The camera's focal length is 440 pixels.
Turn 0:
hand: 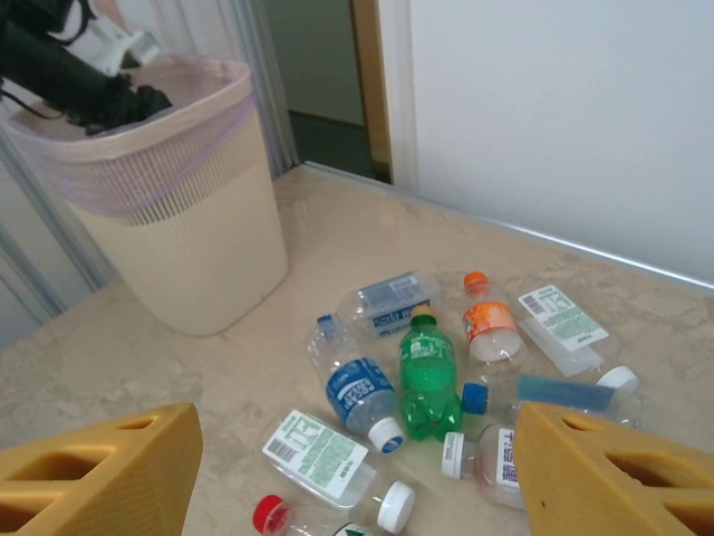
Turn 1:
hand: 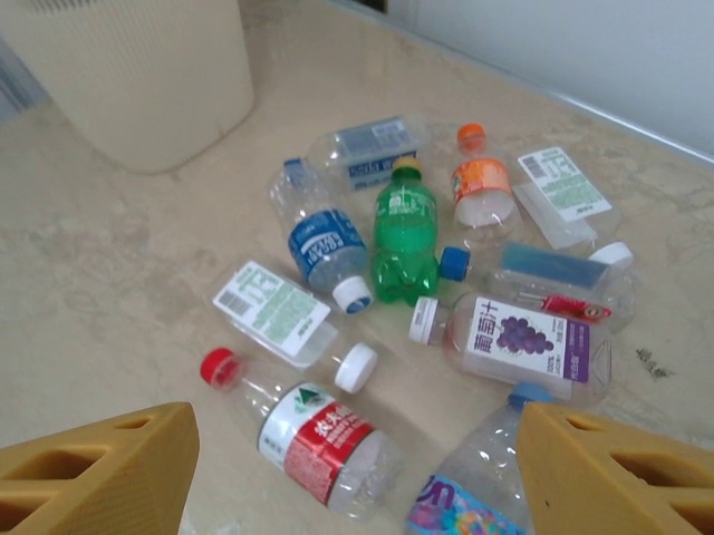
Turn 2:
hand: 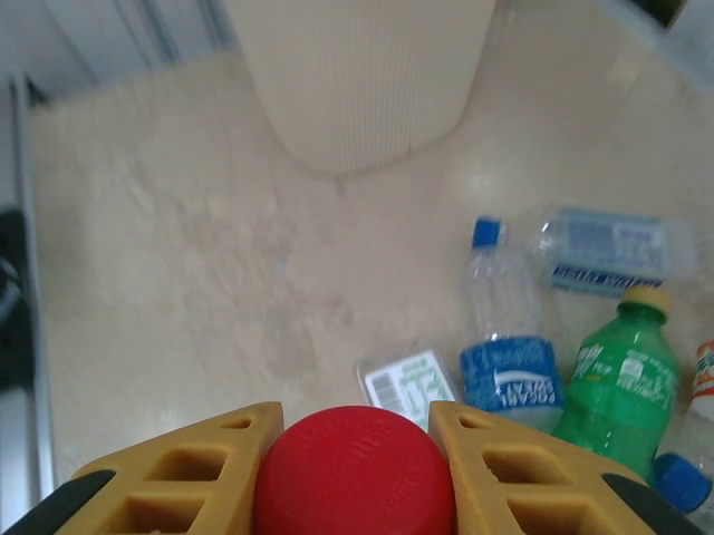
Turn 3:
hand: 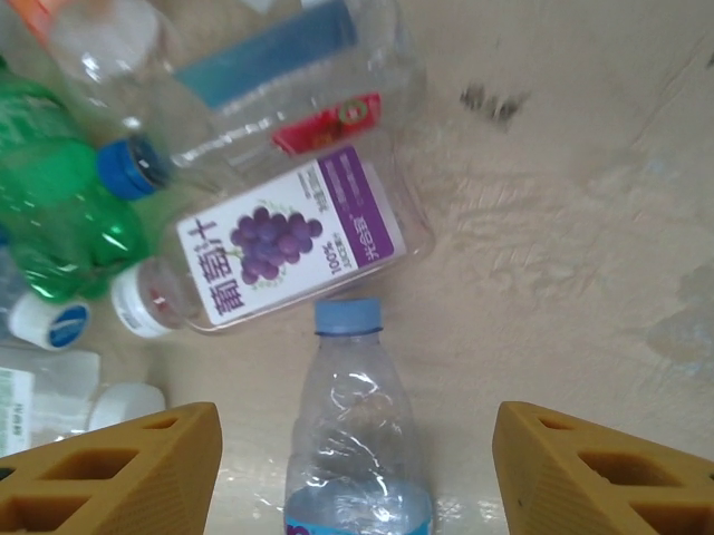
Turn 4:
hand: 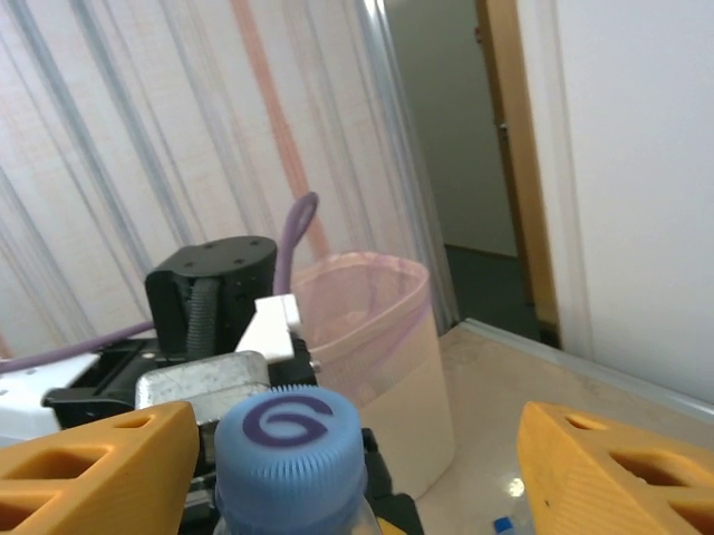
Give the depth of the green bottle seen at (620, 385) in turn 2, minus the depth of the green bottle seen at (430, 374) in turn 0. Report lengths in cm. -17.5 centimetres
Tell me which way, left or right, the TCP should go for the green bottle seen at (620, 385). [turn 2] right
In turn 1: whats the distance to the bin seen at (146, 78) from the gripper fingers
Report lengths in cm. about 44.9 centimetres
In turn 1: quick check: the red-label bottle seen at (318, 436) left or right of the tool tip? left
